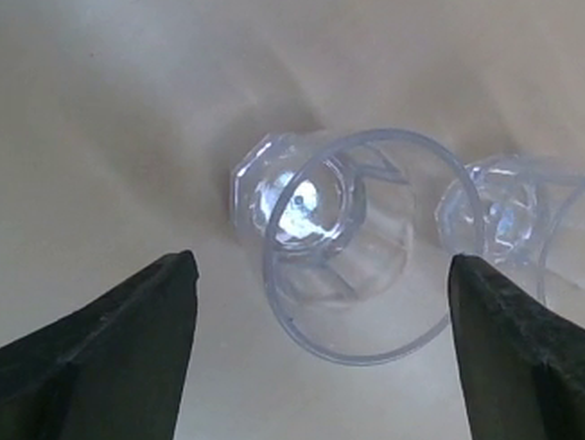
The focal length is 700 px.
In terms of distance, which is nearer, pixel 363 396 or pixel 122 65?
pixel 122 65

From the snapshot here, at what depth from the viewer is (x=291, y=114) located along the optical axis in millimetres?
239

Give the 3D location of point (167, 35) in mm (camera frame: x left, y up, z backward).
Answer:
(39, 58, -220)

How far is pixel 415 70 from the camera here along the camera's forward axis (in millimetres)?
251

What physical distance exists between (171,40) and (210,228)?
63mm

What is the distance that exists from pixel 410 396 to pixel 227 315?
86mm

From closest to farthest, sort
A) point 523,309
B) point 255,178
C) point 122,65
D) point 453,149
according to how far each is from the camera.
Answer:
point 523,309, point 122,65, point 255,178, point 453,149

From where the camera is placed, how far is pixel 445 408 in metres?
0.291

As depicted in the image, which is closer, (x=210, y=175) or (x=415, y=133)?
(x=210, y=175)

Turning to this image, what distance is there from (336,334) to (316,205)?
51 mm

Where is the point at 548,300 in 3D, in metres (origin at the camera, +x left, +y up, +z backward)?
(-0.110, -0.035, -0.296)

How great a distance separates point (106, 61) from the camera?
0.711ft

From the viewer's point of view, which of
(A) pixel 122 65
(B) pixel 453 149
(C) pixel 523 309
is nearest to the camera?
(C) pixel 523 309

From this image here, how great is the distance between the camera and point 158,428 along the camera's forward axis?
0.125 meters

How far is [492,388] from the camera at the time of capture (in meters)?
0.105

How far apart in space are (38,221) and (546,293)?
0.202 meters

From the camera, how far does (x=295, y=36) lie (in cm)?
23.4

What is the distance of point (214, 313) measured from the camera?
0.247m

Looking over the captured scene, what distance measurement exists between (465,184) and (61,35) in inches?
5.90

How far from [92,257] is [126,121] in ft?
0.147

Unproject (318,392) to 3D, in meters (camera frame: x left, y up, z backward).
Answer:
(-0.010, -0.065, -0.269)

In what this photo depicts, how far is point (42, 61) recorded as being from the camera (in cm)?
21.1

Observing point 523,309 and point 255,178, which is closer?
point 523,309
